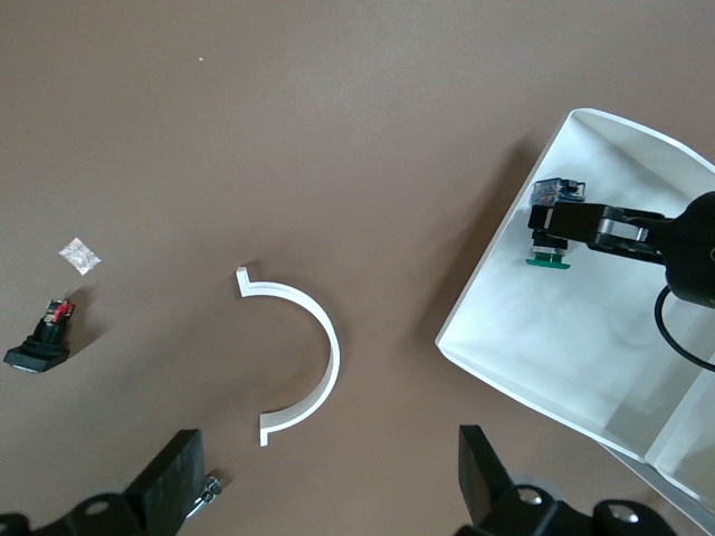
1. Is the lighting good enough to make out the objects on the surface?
Yes, the lighting is soft and even enough to see the objects clearly.
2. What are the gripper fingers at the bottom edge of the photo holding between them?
Nothing
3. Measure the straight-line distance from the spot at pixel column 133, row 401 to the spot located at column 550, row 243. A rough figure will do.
about 0.44 metres
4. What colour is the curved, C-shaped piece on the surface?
The curved piece is white.
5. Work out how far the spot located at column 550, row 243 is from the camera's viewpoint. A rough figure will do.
about 0.38 metres
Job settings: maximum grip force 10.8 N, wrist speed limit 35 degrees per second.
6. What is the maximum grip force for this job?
The maximum grip force is 10.8 N.
